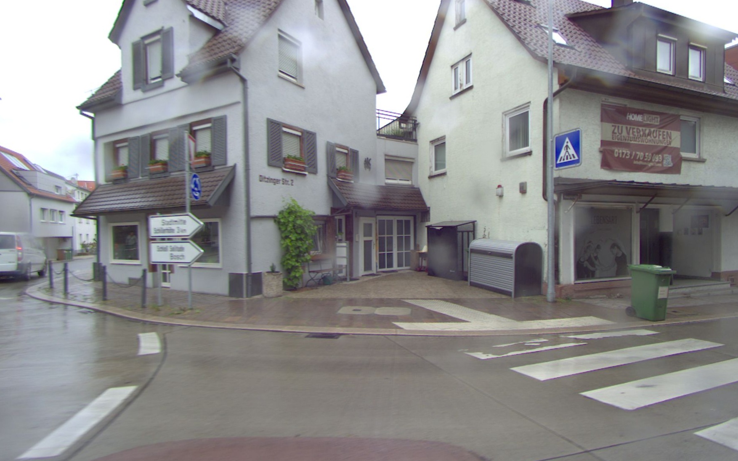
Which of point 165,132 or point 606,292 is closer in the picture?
point 606,292

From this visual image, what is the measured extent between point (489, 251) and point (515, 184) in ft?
6.93

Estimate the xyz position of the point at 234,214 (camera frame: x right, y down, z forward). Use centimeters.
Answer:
(-337, -37, 1046)

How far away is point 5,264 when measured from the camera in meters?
14.9

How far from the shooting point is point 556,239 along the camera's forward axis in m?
10.4

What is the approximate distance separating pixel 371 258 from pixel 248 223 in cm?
606

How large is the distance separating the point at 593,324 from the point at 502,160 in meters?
5.79

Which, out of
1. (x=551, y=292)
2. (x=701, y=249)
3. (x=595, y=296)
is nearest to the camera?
(x=551, y=292)

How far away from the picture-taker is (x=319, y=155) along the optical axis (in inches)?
510

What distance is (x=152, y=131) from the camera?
12.4m

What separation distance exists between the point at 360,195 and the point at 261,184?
412 centimetres

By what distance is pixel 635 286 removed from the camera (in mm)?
8457

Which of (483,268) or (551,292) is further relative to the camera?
(483,268)

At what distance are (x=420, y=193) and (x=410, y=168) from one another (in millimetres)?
1086

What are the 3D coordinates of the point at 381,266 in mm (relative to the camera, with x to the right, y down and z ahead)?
(504, 1356, 16216)

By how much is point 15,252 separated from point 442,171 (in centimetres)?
1560

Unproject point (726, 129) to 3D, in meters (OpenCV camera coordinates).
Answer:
(11.63, -3.15, 13.30)

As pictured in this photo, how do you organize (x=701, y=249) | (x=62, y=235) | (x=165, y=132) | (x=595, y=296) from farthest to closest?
(x=62, y=235)
(x=701, y=249)
(x=165, y=132)
(x=595, y=296)

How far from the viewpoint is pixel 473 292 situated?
10.9 meters

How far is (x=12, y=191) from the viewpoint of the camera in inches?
1478

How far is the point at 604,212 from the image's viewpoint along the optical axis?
10976mm

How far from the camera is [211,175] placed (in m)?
10.7

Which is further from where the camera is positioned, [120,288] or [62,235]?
[62,235]
